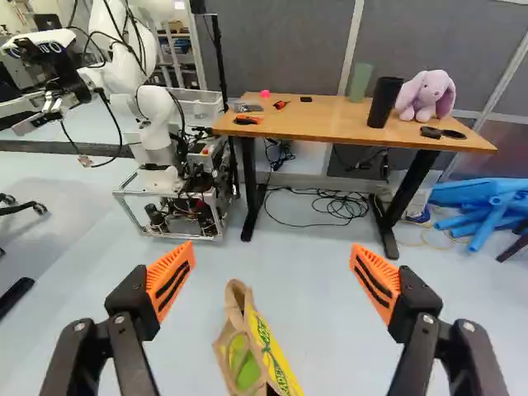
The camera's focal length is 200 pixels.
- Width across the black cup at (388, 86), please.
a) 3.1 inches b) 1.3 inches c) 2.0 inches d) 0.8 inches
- a
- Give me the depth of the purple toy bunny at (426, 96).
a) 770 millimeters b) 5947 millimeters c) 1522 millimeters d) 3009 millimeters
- a
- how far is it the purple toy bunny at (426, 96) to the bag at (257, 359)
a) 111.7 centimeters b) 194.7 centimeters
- a
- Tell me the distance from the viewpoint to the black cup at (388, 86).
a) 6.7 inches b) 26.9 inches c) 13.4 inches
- b
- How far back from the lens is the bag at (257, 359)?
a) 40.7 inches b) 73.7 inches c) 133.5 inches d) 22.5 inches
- d
